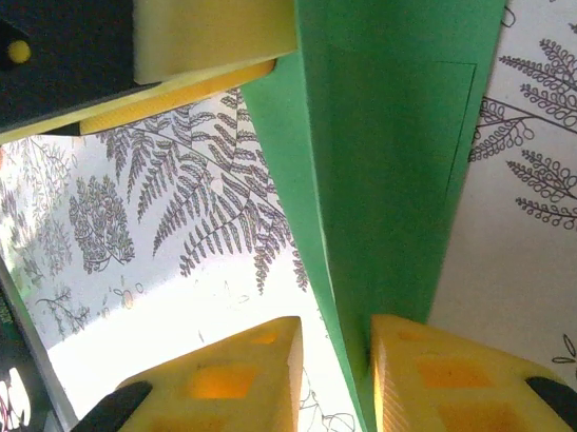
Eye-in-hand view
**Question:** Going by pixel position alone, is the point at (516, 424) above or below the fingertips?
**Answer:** below

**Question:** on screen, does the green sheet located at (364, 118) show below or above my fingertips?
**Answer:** above

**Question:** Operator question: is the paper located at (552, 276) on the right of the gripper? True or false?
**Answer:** true

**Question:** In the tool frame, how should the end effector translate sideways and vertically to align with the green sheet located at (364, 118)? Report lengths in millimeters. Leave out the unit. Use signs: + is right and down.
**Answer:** [7, -44]

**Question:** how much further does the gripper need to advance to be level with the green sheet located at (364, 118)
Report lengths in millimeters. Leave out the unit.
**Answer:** 24

